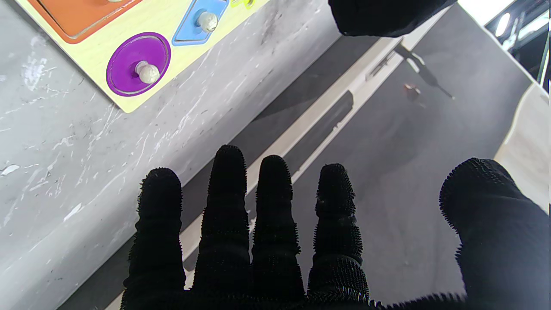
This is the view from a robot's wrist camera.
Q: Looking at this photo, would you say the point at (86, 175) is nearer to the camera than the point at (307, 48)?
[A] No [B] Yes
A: B
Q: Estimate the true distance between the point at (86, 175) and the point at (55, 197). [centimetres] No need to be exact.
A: 3 centimetres
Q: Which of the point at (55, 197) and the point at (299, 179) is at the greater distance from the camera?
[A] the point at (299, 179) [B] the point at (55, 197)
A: A
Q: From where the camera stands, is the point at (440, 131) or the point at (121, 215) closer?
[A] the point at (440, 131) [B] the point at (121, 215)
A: B
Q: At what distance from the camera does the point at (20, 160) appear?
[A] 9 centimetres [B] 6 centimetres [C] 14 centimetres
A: C
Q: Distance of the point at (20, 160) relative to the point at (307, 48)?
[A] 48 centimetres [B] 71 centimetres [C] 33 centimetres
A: A
